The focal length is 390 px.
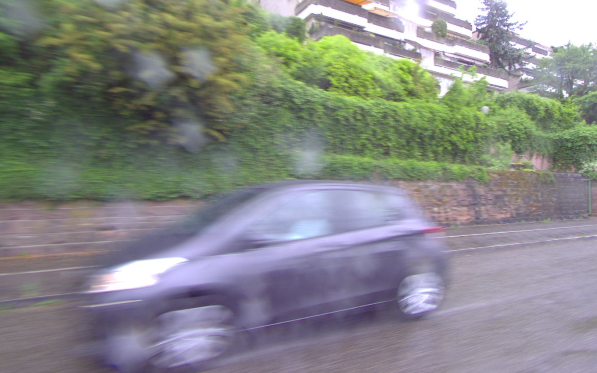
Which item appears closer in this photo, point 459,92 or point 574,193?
point 459,92

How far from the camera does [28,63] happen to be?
8.02 m

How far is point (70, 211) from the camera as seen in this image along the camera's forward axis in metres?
7.68

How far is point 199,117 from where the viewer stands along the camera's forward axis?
28.8 ft

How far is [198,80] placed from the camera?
809cm

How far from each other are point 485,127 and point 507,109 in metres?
4.70

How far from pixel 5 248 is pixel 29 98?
9.29 ft

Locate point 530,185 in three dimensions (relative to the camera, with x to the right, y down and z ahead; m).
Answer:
(9.28, -0.04, 15.23)

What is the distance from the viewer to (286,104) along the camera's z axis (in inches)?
414

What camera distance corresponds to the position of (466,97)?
14.7 metres

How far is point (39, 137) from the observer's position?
7919 millimetres

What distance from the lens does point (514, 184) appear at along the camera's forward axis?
14703 mm

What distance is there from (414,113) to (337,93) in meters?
2.62

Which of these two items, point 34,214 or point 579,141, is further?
point 579,141

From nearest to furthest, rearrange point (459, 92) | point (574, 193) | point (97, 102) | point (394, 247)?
point (394, 247) < point (97, 102) < point (459, 92) < point (574, 193)

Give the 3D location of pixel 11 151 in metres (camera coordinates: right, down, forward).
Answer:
(-5.47, -0.65, 7.64)

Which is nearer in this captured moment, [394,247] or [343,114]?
[394,247]

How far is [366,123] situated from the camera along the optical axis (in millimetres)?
12047

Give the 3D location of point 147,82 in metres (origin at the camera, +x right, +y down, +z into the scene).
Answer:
(-3.04, -2.01, 7.93)

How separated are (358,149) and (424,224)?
7781 millimetres

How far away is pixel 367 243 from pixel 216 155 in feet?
20.9

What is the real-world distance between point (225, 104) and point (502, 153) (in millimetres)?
11664

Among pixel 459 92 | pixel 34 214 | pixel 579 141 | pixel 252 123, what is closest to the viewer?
pixel 34 214
